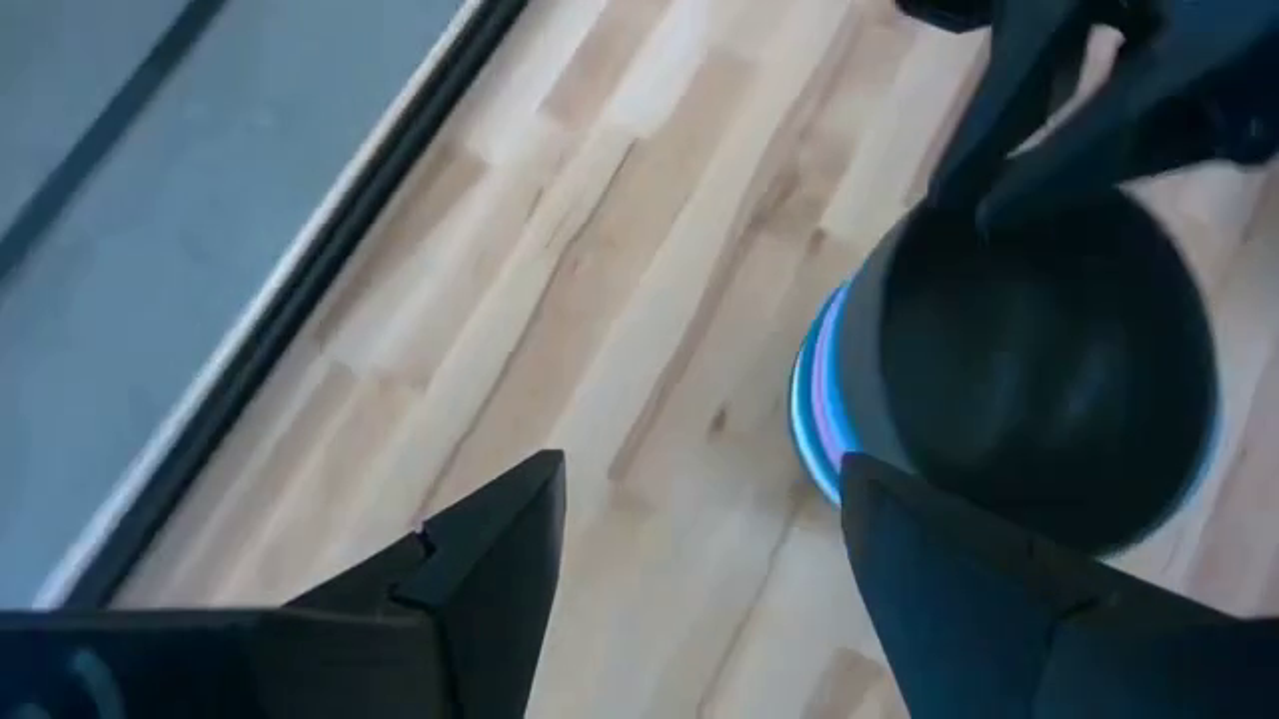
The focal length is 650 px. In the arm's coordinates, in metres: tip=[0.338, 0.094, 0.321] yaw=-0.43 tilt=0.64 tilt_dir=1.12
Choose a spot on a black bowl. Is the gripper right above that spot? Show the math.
Black bowl: pixel (1040, 360)
Spot straight below the gripper: (655, 540)
Offset right in the picture ≈ 0.159 m
Offset up in the picture ≈ 0.068 m
Picture right, in the arm's axes = (cos(yaw), sin(yaw)) = (cos(-0.43), sin(-0.43)) = (0.909, -0.417)
Picture up, in the arm's axes = (-sin(yaw), cos(yaw)) = (0.417, 0.909)
Move = offset right × picture right + offset up × picture up = 0.159 × (0.909, -0.417) + 0.068 × (0.417, 0.909) = (0.173, -0.004) m
Goal = tip + move = (0.338, 0.094) + (0.173, -0.004) = (0.511, 0.090) m
Length of the move = √(0.173² + (-0.004)²) = 0.173 m
Lined up (within 0.02 m)? 0.173 ≥ 0.02, so no
